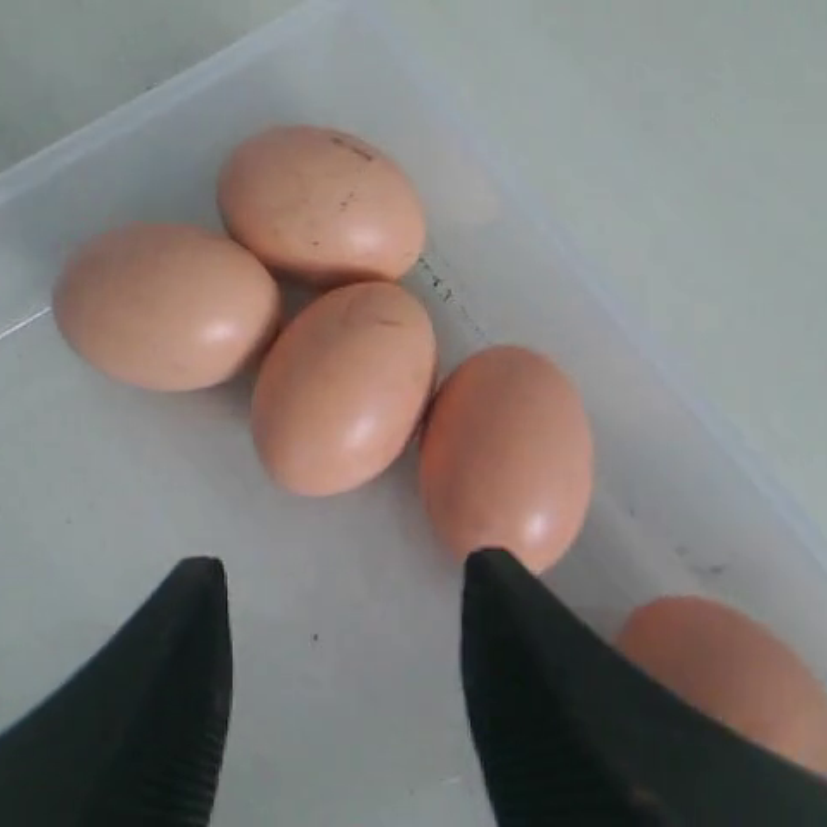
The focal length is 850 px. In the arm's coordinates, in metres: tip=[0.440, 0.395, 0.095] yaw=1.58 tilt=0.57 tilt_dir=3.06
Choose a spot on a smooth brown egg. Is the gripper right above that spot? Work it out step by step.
Smooth brown egg: pixel (717, 659)
Where the gripper would land: (305, 591)
Error right in the image ≈ 0.089 m
Error up in the image ≈ -0.012 m
Image right, in the arm's axes = (cos(yaw), sin(yaw)) = (cos(1.58), sin(1.58)) = (-0.009, 1.000)
Image up, in the arm's axes = (-sin(yaw), cos(yaw)) = (-1.000, -0.009)
Move = error right * image right + error up * image up = 0.089 * (-0.009, 1.000) + (-0.012) * (-1.000, -0.009) = (0.011, 0.089) m
Goal = tip + move = (0.440, 0.395) + (0.011, 0.089) = (0.451, 0.484) m
Length of the move = sqrt(0.011^2 + 0.089^2) = 0.090 m
Lined up (within 0.02 m)? 0.090 >= 0.02, so no
